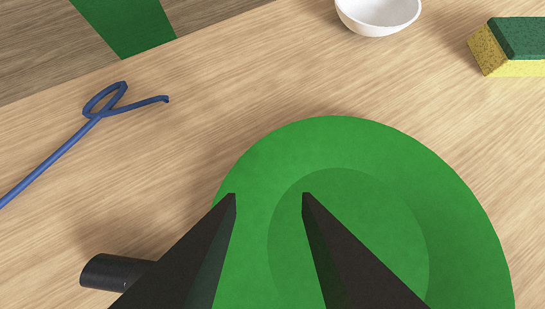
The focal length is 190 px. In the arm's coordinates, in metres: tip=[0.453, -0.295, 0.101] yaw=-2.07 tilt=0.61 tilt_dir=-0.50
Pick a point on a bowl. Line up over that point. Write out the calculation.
Bowl: at (377, 15)
Going straight down, the gripper lands at: (269, 208)
Offset right in the image ~ 0.138 m
Offset up in the image ~ 0.234 m
Image right, in the arm's axes = (cos(yaw), sin(yaw)) = (cos(-2.07), sin(-2.07)) = (-0.479, -0.878)
Image up, in the arm's axes = (-sin(yaw), cos(yaw)) = (0.878, -0.479)
Move = offset right * image right + offset up * image up = 0.138 * (-0.479, -0.878) + 0.234 * (0.878, -0.479) = (0.139, -0.233) m
Goal = tip + move = (0.453, -0.295) + (0.139, -0.233) = (0.592, -0.528) m
Length of the move = sqrt(0.139**2 + (-0.233)**2) = 0.271 m
Already lined up (within 0.02 m)? 0.271 >= 0.02, so no
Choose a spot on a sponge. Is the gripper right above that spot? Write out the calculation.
Sponge: at (510, 46)
Going straight down, the gripper lands at: (269, 208)
Offset right in the image ~ 0.241 m
Offset up in the image ~ 0.152 m
Image right, in the arm's axes = (cos(yaw), sin(yaw)) = (cos(-2.07), sin(-2.07)) = (-0.479, -0.878)
Image up, in the arm's axes = (-sin(yaw), cos(yaw)) = (0.878, -0.479)
Move = offset right * image right + offset up * image up = 0.241 * (-0.479, -0.878) + 0.152 * (0.878, -0.479) = (0.018, -0.284) m
Goal = tip + move = (0.453, -0.295) + (0.018, -0.284) = (0.471, -0.579) m
Length of the move = sqrt(0.018**2 + (-0.284)**2) = 0.285 m
Lined up (within 0.02 m)? 0.285 >= 0.02, so no
